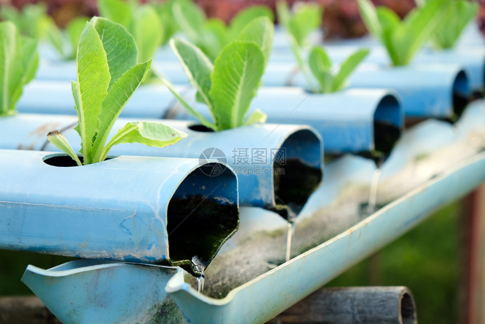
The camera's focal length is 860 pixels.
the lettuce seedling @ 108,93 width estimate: 12 cm
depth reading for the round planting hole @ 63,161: 77 cm
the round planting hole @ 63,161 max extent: 6 cm
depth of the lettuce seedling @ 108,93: 73 cm
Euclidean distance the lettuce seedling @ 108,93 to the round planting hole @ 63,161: 8 cm
